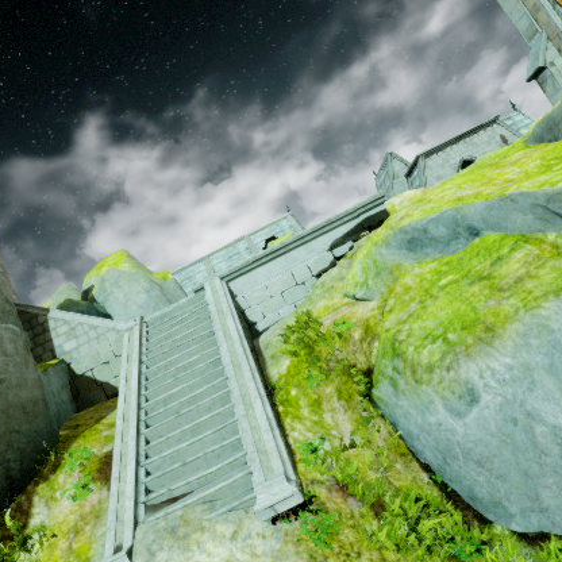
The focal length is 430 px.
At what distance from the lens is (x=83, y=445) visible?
336 inches

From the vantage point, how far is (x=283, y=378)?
8.94m

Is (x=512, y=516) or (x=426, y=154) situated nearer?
(x=512, y=516)

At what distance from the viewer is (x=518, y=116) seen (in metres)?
35.1

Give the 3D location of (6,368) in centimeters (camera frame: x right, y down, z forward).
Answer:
(-545, 174, 807)

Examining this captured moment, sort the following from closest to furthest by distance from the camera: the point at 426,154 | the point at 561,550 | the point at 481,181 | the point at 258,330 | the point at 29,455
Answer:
the point at 561,550 < the point at 29,455 < the point at 481,181 < the point at 258,330 < the point at 426,154

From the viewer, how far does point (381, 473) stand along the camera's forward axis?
6.78 m

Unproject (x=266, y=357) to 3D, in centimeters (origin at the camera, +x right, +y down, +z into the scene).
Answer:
(-36, 181, 1003)

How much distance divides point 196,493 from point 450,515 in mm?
3807

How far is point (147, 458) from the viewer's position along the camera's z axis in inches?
309

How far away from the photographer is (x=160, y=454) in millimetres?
7684

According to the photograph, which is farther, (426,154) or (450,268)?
(426,154)

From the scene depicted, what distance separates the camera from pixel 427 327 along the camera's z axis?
723cm

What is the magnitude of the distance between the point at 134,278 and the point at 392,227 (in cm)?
1434

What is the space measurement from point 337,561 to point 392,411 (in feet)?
8.50

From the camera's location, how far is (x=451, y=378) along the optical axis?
621 centimetres

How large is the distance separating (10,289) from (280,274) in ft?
83.2

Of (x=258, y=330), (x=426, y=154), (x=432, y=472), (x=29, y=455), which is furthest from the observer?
(x=426, y=154)

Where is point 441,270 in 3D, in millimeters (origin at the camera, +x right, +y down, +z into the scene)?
(3038, -162, 8588)

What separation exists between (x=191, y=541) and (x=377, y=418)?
363cm

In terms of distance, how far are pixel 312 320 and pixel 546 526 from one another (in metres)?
5.00

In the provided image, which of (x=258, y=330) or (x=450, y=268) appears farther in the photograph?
(x=258, y=330)

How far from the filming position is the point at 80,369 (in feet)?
38.2
